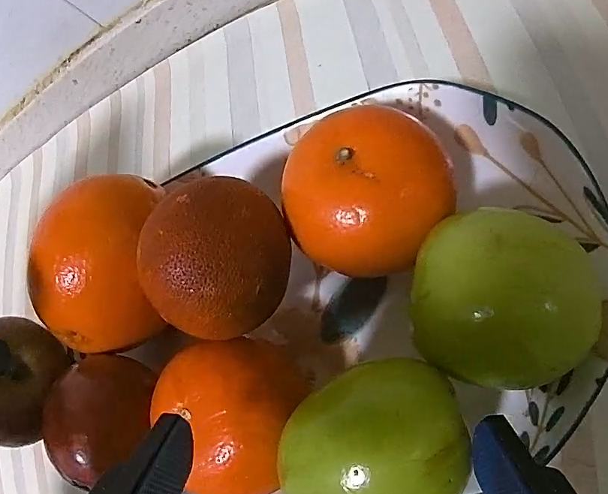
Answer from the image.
The image puts the dark red fruit at (94, 420) at a depth of 159 millimeters.
The image puts the floral plate at (568, 155) at a depth of 140 millimeters.
The image puts the spot at pixel (538, 366) at a depth of 111 millimeters.
The image puts the spot at pixel (493, 297) at a depth of 111 millimeters.
The image puts the spot at pixel (510, 41) at a depth of 190 millimeters.
The image puts the spot at pixel (16, 38) at a depth of 250 millimeters.
Comparing how far the spot at pixel (452, 48) and the spot at pixel (349, 439) are from the camera, the nearer is the spot at pixel (349, 439).
The dark red fruit at (94, 420) and the floral plate at (568, 155) sit about 201 millimeters from each other.
